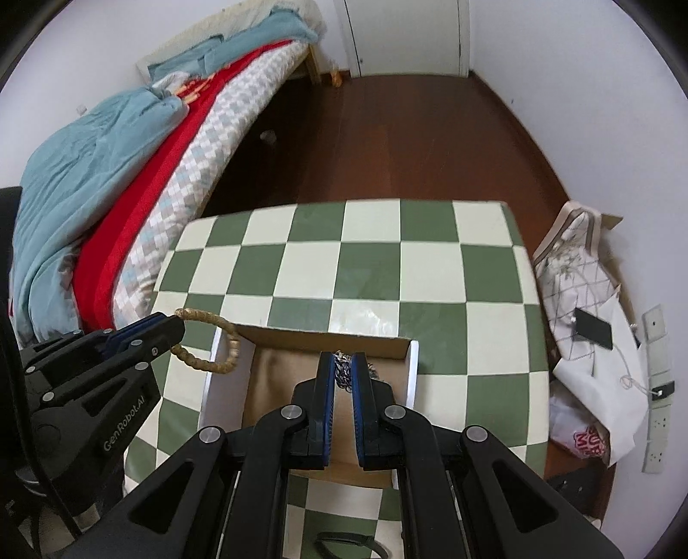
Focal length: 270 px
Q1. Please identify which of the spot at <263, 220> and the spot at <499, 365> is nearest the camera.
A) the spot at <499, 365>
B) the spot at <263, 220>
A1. A

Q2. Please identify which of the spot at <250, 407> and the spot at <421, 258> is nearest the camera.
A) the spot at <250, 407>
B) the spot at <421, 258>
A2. A

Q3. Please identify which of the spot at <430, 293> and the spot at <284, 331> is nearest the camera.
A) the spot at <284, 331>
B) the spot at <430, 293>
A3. A

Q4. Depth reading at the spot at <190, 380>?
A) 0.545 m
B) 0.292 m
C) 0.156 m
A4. B

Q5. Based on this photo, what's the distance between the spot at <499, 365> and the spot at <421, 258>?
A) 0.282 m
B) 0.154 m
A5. B

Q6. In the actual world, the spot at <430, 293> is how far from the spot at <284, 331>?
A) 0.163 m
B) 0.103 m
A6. A

